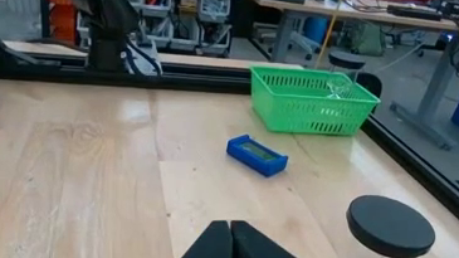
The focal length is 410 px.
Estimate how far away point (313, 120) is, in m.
0.532
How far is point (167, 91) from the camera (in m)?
0.619
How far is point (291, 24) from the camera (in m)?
2.480
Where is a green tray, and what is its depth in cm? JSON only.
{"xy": [307, 101], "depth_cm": 51.4}
